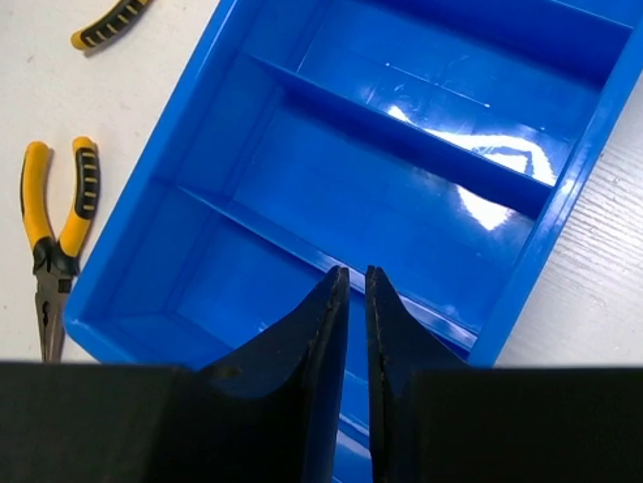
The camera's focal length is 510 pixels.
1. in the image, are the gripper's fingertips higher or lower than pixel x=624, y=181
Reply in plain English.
The gripper's fingertips are lower in the image.
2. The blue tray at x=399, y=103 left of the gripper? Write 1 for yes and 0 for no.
0
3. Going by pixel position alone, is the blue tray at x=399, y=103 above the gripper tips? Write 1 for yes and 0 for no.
1.
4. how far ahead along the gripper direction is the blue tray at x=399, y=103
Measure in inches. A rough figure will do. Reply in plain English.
Depth-wise, along the approach, the blue tray at x=399, y=103 lies in front of the fingers by 7 inches.
